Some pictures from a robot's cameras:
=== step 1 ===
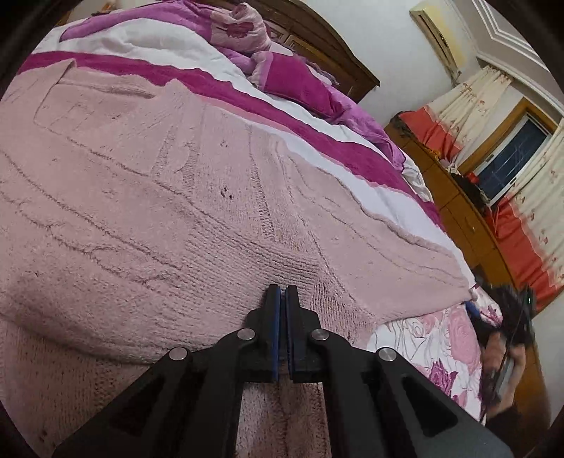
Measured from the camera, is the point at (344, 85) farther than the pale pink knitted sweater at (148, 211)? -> Yes.
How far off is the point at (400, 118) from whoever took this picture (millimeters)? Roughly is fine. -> 1754
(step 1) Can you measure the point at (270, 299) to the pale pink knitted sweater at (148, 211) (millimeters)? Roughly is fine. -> 77
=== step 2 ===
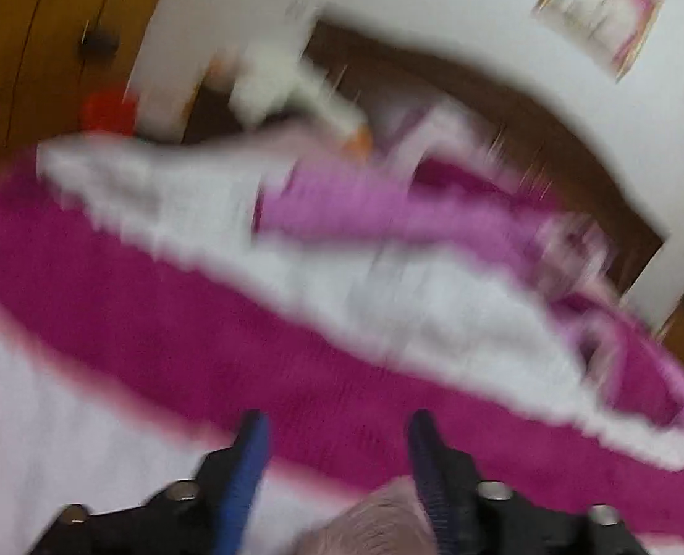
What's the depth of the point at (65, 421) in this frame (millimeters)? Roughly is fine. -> 159
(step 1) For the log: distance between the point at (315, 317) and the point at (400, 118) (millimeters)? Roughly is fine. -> 2409
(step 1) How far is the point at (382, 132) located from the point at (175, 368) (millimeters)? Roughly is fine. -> 738
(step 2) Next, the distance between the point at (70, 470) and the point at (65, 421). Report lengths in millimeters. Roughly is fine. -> 32
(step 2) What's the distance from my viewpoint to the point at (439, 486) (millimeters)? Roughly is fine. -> 79
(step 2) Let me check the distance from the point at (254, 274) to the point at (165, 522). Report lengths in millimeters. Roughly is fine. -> 327
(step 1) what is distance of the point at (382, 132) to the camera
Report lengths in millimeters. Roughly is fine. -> 581
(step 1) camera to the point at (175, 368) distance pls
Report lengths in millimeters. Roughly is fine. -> 56
